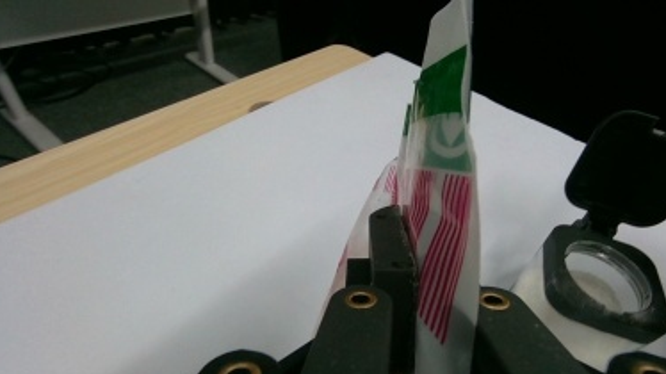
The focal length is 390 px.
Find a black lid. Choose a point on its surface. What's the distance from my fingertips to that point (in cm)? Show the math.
Where the fingertips would meet: at (401, 239), depth ≈ 11.4 cm
Black lid: at (641, 164), depth ≈ 25.7 cm
Ahead = object depth - fingertip depth = 25.7 - 11.4 = 14.3 cm
Right of the fingertips ≈ 17.3 cm
Down from the fingertips ≈ -4.0 cm
Distance = √(ahead² + right² + down²) = √(14.3² + 17.3² + (-4.0)²) = 22.8 cm
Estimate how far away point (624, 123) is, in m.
0.248
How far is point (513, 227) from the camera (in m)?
0.391
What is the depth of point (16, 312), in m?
0.256
